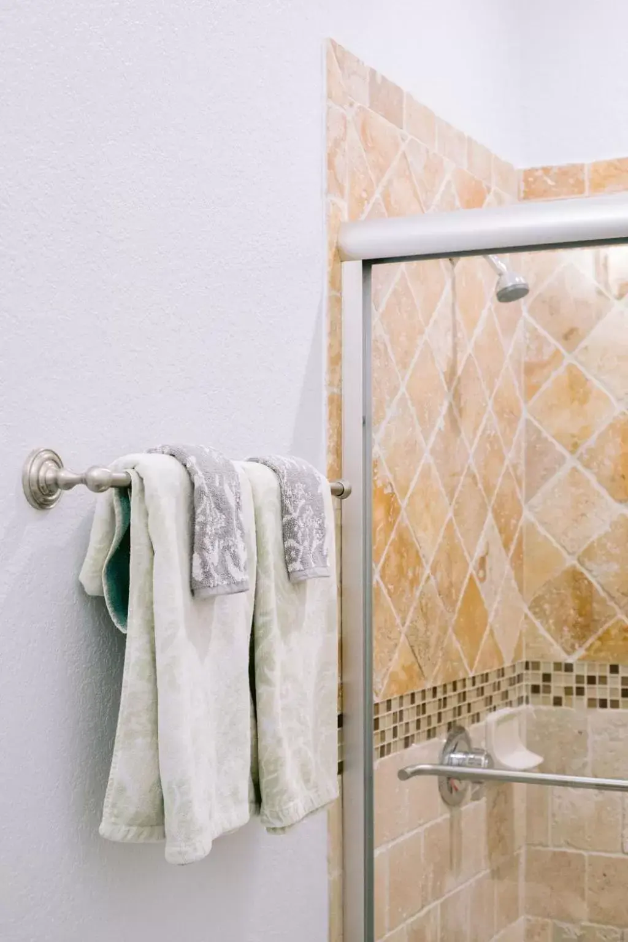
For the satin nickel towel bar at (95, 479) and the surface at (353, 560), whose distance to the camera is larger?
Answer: the surface at (353, 560)
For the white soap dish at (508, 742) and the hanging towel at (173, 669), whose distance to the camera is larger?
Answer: the white soap dish
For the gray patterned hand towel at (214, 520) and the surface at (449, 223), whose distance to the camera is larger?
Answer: the surface at (449, 223)
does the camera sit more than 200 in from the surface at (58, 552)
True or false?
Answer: false
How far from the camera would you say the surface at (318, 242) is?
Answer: approx. 355.6 cm
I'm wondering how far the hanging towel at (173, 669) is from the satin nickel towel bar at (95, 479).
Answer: approx. 32.9 cm
